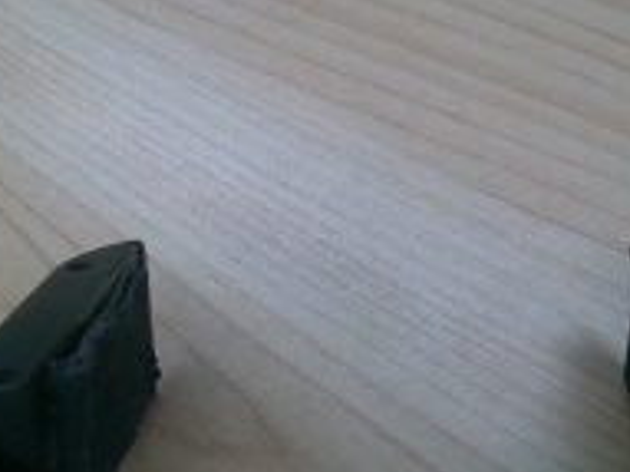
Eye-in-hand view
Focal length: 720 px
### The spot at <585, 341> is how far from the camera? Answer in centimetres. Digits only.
10.7

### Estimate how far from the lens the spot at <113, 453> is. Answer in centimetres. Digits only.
7.3

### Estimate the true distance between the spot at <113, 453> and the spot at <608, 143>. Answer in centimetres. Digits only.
9.7

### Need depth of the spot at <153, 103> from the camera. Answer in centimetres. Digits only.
13.1

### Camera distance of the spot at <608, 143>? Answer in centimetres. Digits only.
12.5

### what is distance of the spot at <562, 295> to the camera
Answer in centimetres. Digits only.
11.1

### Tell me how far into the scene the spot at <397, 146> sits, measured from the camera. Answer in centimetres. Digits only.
12.6

